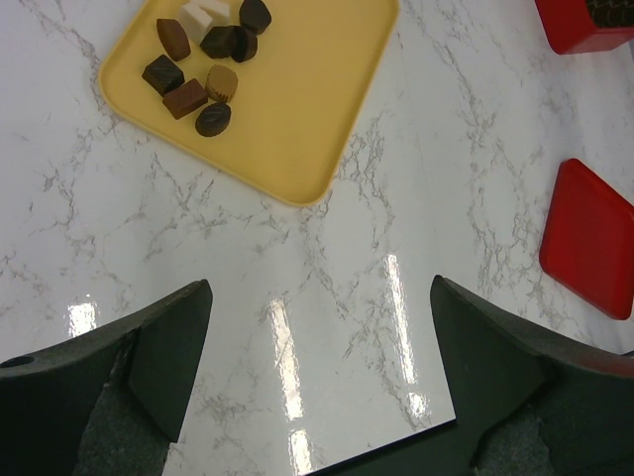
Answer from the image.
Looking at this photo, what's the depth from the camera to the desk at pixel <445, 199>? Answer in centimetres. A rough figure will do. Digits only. 46
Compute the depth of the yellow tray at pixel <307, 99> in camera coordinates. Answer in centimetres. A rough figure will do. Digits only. 40
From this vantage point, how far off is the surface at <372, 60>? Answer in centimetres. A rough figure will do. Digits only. 44
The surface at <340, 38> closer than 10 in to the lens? no
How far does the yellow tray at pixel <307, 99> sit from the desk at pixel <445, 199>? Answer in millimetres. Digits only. 196
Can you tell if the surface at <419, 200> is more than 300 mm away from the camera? yes
